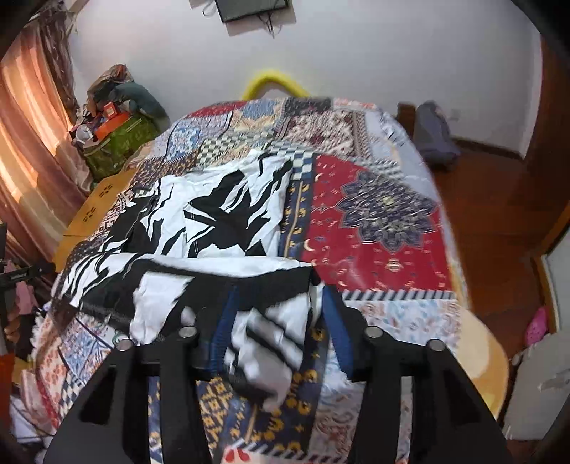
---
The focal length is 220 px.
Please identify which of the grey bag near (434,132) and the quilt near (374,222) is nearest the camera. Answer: the quilt
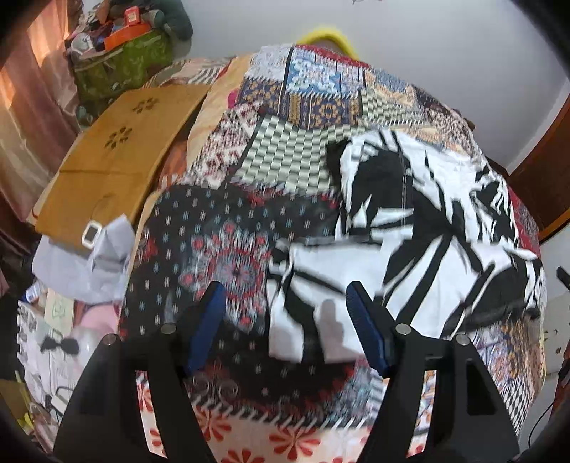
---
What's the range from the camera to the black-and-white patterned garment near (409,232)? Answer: ~0.218 m
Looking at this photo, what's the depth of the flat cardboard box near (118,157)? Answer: ~0.342 m
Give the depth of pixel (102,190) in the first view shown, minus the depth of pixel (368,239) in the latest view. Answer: 0.532 m
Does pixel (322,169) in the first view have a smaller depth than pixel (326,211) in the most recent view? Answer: no
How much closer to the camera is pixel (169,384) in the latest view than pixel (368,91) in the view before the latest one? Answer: 1.038 m
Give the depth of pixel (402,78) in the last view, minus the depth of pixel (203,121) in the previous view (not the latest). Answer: 0.393 m
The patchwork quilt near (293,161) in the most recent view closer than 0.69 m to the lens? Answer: yes
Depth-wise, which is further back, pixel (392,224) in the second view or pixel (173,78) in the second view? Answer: pixel (173,78) in the second view
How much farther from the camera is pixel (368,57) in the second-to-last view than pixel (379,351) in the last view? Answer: 0.831 m
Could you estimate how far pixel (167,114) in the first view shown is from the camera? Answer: ~1.396 m
